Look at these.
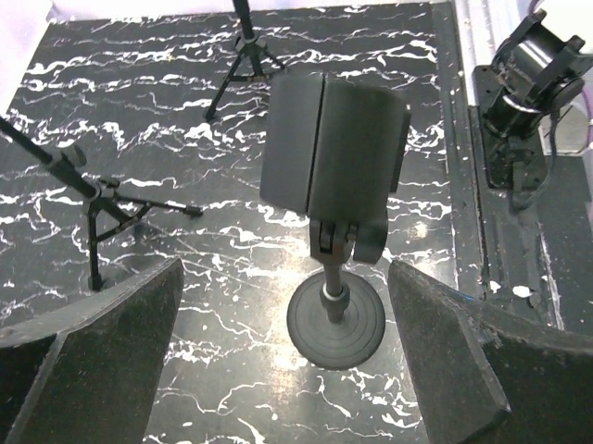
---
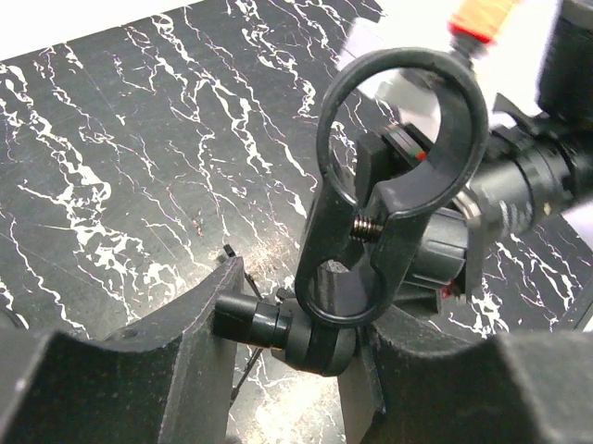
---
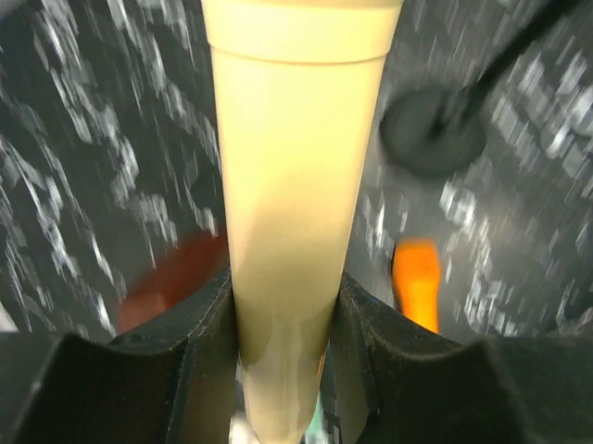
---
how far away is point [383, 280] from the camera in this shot 0.42 metres
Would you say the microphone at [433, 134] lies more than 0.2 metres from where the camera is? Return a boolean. true
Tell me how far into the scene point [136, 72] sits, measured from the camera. 0.44 metres
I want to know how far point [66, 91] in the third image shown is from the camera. 0.45 metres
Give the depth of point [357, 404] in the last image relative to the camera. 0.08 metres
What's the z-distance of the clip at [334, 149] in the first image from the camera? 0.10 metres
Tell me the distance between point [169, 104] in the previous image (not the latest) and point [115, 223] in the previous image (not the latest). 0.17 metres
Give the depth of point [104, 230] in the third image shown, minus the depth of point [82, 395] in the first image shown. 0.37 metres
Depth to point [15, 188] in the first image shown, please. 0.54 metres
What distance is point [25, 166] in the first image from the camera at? 0.56 metres
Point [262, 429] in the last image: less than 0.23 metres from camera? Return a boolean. true
